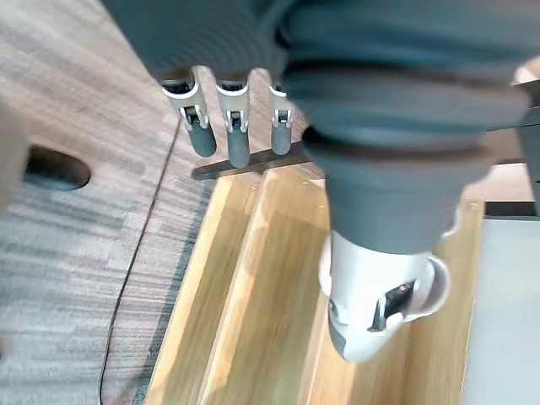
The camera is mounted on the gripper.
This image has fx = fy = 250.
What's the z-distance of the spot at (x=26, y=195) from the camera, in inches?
16.5 inches
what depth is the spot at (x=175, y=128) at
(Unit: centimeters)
56.2 centimeters
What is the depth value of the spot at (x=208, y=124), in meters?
0.151 meters
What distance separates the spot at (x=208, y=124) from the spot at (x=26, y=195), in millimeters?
461 millimeters
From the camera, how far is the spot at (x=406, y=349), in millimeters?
340 millimeters
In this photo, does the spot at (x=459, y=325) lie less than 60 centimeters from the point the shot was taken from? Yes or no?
yes
